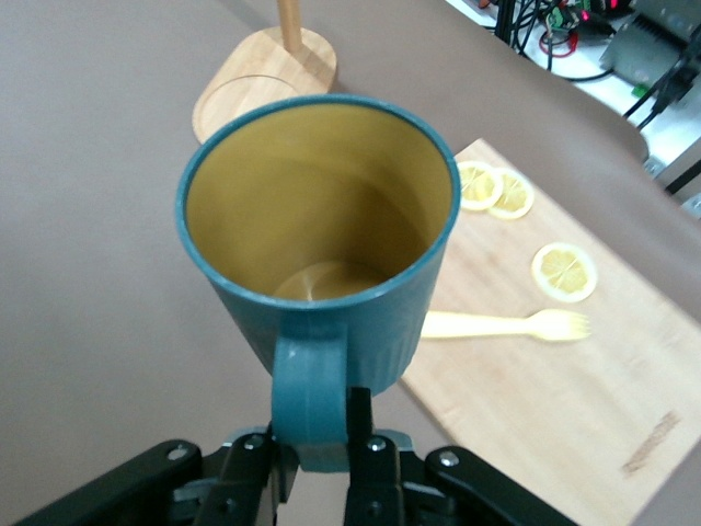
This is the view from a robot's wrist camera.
Input: Where in the image can you see the cup? If something is missing from the image, reply skip.
Output: (319, 218)
Input: Estimate depth: pixel (16, 386). I need it in cm. Number only.
Output: 36.8
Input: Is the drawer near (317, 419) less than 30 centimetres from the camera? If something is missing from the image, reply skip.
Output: skip
